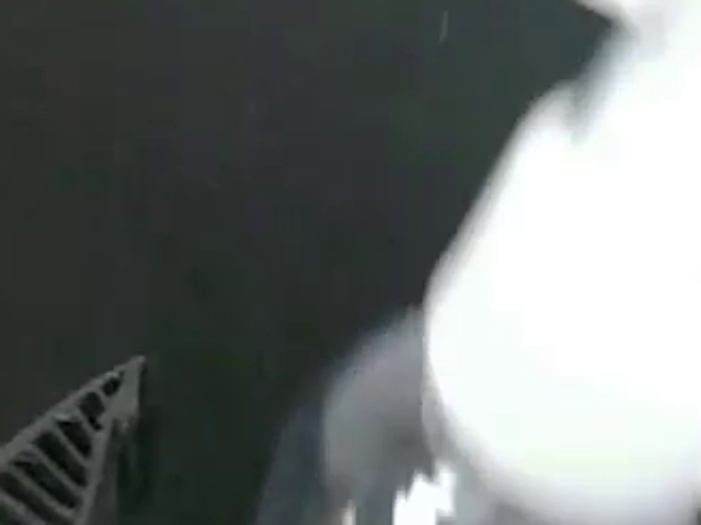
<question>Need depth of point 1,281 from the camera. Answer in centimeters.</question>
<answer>20.1 centimeters</answer>
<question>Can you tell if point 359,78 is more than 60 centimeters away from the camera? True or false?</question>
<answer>false</answer>
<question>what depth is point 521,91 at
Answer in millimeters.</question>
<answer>265 millimeters</answer>
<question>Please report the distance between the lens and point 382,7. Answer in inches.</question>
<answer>10.9 inches</answer>
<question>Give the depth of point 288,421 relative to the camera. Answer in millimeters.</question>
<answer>189 millimeters</answer>
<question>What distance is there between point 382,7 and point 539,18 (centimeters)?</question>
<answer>4.5 centimeters</answer>
